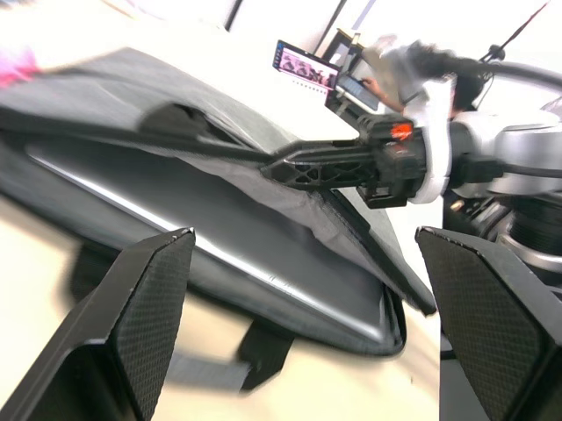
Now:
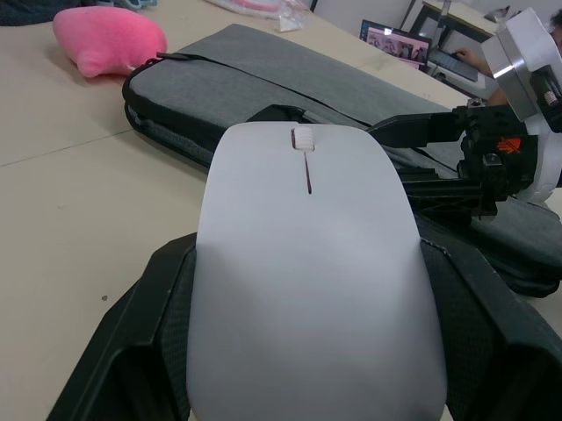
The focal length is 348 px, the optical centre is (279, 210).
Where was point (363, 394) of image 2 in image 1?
out of view
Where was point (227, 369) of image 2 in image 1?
out of view
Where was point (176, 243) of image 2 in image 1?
on the gripper
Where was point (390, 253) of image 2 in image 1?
out of view
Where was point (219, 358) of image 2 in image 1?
out of view
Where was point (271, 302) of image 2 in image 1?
out of view
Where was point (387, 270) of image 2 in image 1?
out of view
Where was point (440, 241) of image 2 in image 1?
on the gripper
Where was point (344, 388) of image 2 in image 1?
out of view
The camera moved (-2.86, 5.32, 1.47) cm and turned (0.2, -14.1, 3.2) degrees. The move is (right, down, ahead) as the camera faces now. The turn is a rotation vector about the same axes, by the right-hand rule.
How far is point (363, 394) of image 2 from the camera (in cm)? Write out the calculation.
Same point in image 1: out of view, so can't triangulate
Depth ~ 6.6 cm
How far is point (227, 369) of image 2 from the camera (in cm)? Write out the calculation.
Same point in image 1: out of view, so can't triangulate
Depth ~ 6.7 cm
